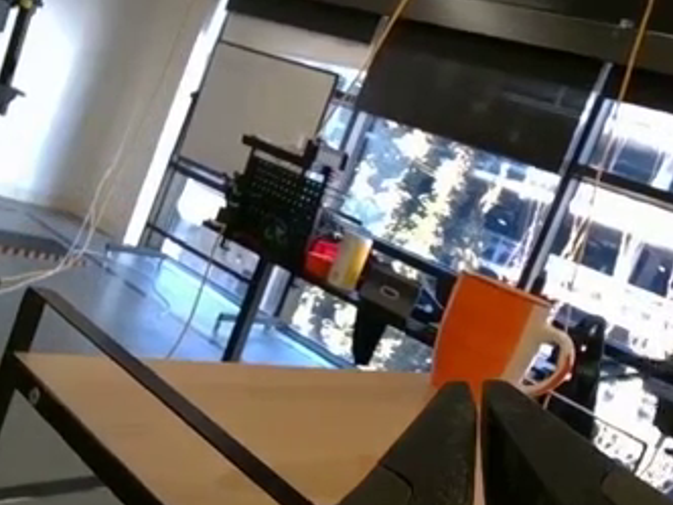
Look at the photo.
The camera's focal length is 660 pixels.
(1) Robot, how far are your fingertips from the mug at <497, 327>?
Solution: About 450 millimetres.
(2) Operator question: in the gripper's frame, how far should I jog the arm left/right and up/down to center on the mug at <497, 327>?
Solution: 61 millimetres to the right, then 163 millimetres down.
